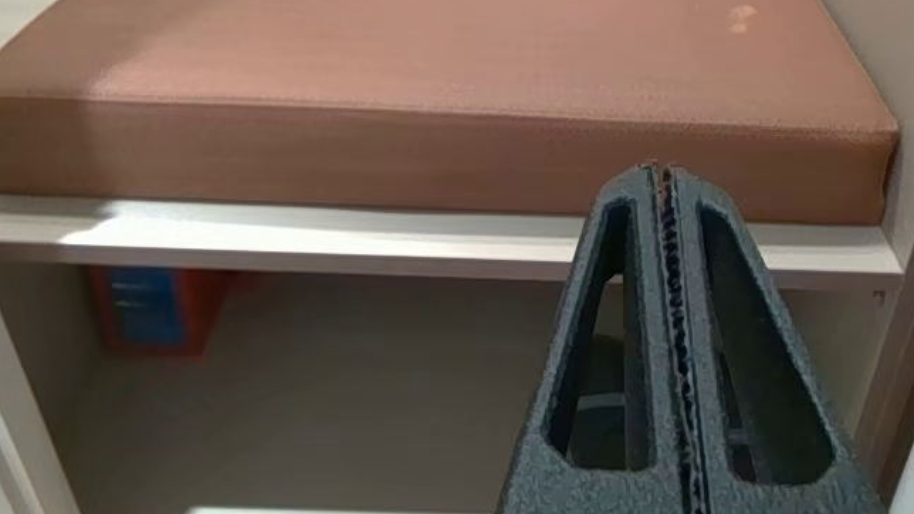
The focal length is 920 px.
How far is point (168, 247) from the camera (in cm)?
66.4
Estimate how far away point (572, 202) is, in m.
0.697
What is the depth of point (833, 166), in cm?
68.1
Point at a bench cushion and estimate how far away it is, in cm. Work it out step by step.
Location: (425, 53)
Opposite edges: (2, 48), (871, 83)
Size in the image = sqrt((871 - 2)^2 + (83 - 48)^2) = 870 px
Actual size: about 67.8 cm
Depth = focal length * actual size / size in the image = 920 * 67.8 / 870 = 71.7 cm
